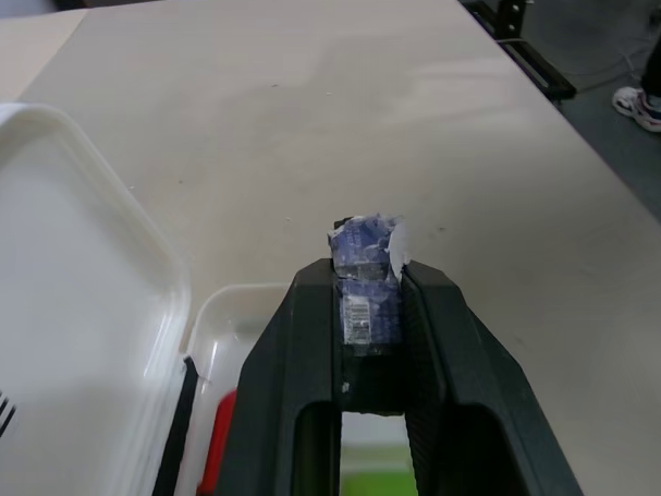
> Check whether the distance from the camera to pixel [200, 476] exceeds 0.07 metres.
Yes
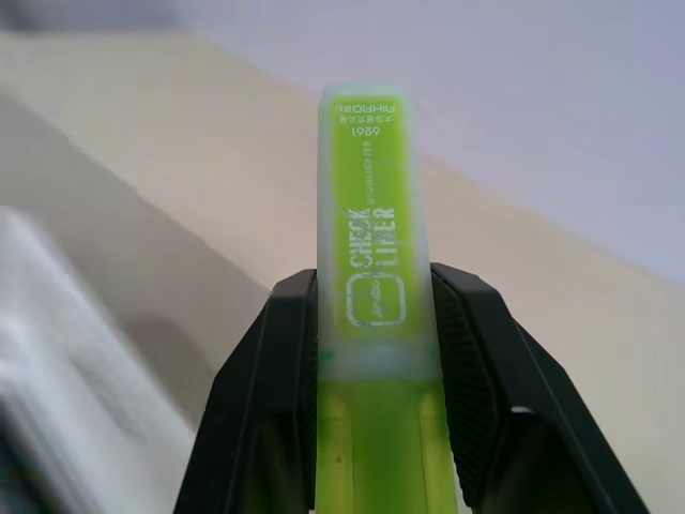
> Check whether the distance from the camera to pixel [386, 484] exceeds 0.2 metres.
No
